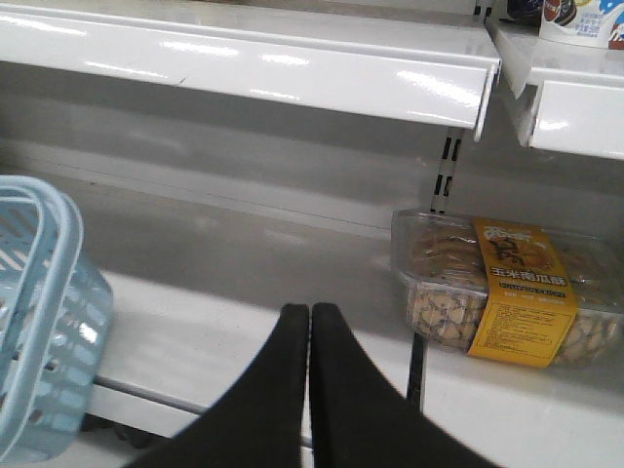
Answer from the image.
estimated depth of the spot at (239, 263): 600 millimetres
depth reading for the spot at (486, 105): 229 millimetres
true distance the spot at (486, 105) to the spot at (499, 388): 308 millimetres
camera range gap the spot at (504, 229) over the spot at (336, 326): 419 millimetres
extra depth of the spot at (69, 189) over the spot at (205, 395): 342 millimetres
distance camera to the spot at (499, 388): 440 millimetres
